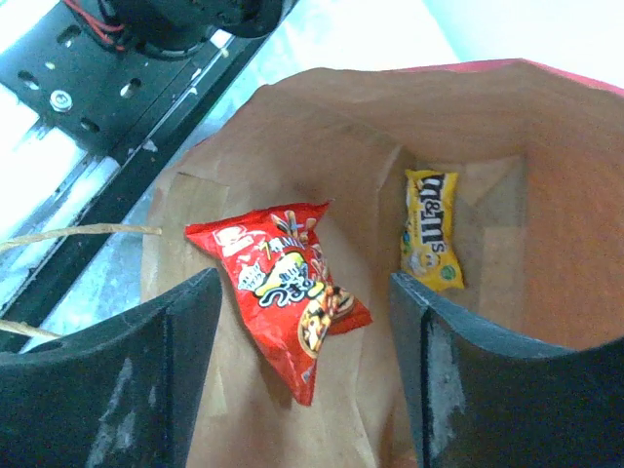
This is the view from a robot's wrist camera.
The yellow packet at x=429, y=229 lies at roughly 357 mm from the camera.
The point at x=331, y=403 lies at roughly 326 mm from the camera.
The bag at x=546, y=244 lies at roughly 323 mm from the camera.
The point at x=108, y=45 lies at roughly 224 mm from the camera.
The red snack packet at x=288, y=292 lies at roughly 240 mm from the camera.
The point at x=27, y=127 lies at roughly 209 mm from the camera.
